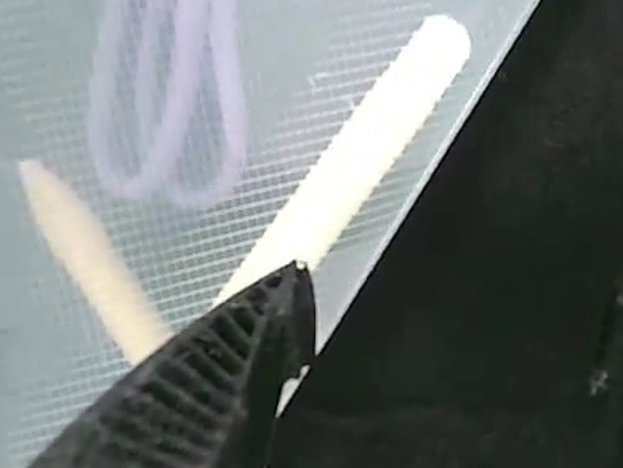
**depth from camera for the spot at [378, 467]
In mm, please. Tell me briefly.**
158 mm, roughly.

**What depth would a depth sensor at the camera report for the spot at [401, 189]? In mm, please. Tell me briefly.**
I'd say 141 mm.

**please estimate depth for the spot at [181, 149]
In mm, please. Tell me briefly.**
About 139 mm from the camera.

